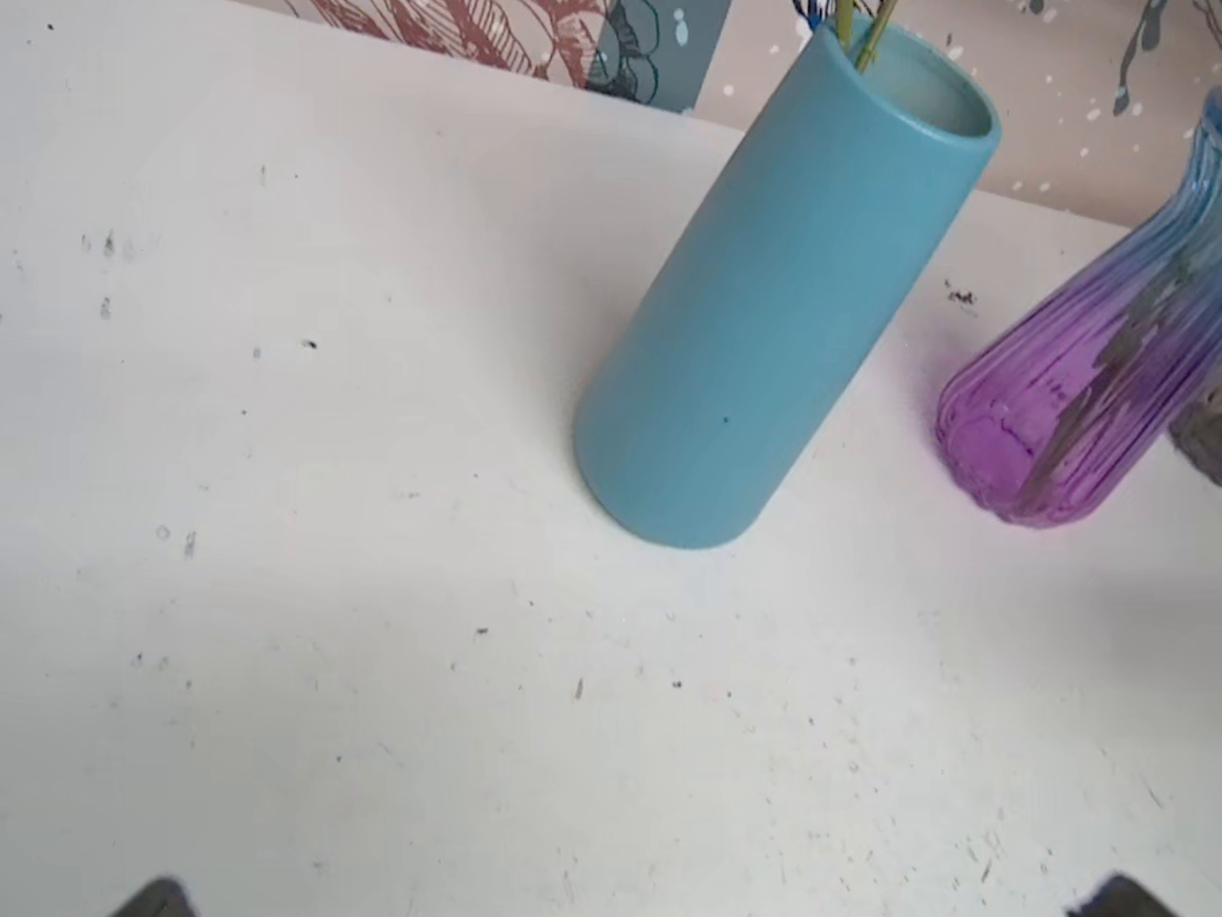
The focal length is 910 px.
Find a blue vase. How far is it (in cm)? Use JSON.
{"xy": [858, 161], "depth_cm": 29.4}
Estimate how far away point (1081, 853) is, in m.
0.407
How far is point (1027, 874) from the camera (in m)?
0.390
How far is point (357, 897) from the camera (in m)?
0.292
